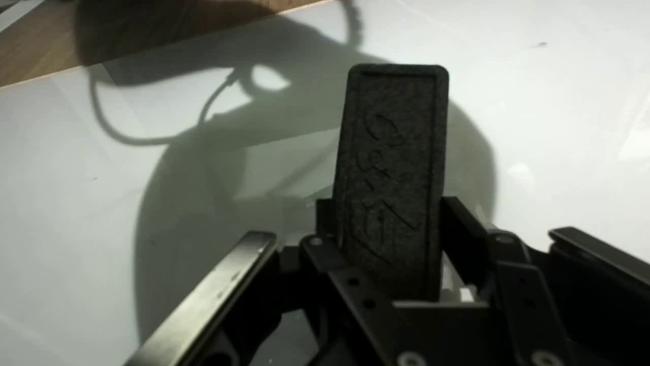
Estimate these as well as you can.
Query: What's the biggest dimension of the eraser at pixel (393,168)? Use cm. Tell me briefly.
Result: The true length of the eraser at pixel (393,168), not its pixel size, is 10.7 centimeters.
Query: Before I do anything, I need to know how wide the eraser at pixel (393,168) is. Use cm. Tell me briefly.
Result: The eraser at pixel (393,168) has a width of 4.8 centimeters.
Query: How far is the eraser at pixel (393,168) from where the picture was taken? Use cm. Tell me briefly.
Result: The camera sees the eraser at pixel (393,168) at a depth of 16.7 centimeters.
